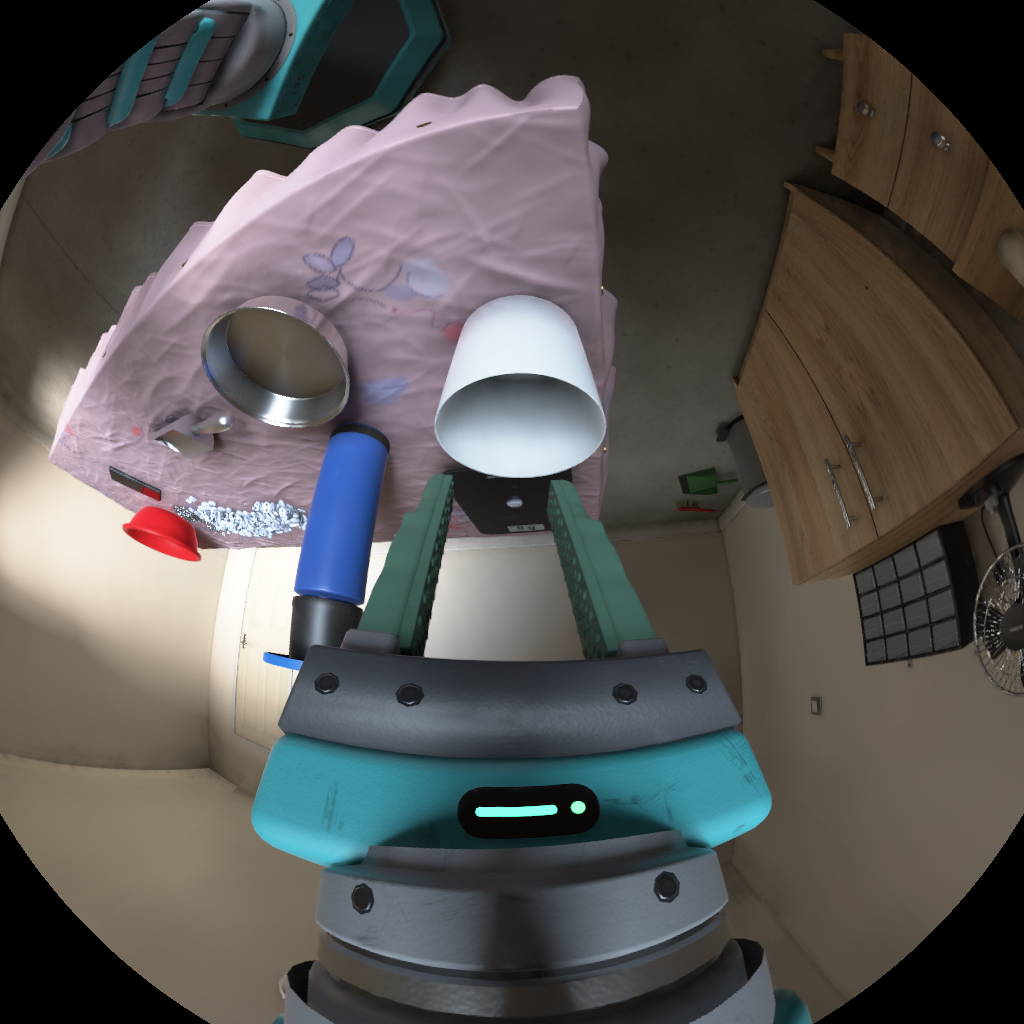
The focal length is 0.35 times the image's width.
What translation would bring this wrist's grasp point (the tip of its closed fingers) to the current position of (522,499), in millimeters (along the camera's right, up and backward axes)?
(20, 9, -341)

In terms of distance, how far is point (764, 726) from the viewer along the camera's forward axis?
4.752ft

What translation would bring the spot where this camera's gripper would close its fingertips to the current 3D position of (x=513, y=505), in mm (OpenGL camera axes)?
(7, 1, -344)

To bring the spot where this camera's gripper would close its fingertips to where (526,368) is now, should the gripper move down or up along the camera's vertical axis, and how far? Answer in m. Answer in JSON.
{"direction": "up", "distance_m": 0.070}

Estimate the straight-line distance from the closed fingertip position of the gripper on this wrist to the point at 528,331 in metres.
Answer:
0.11

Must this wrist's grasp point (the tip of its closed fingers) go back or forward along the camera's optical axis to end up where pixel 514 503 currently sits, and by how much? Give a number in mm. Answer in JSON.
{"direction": "forward", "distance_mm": 338}

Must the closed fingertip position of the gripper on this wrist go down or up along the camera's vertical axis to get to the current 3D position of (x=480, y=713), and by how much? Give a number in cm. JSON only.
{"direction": "down", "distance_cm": 4.1}

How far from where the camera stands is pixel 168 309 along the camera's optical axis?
0.19 meters

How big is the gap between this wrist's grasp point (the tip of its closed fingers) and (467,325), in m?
0.15

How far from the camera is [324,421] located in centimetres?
30.7

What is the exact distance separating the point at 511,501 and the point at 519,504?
0.53 inches

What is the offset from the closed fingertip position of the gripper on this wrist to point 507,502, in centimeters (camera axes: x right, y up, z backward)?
(-0.1, 0.5, -34.1)

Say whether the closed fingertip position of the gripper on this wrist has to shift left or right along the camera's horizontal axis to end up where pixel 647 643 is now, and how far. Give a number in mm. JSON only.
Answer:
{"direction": "right", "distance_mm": 37}

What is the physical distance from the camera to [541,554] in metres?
2.53

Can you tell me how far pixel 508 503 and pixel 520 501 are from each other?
17 millimetres

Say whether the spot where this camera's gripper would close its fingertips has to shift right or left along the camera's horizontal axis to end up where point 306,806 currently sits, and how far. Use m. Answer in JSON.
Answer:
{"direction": "left", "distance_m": 0.023}

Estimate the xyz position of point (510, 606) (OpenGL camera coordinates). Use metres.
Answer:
(-0.010, -0.653, -2.417)

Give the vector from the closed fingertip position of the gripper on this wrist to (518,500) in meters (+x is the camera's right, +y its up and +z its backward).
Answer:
(0.014, 0.007, -0.336)

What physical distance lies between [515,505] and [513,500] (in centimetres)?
1.0

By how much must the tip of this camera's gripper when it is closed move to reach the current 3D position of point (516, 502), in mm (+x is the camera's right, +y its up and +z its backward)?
(11, 5, -336)
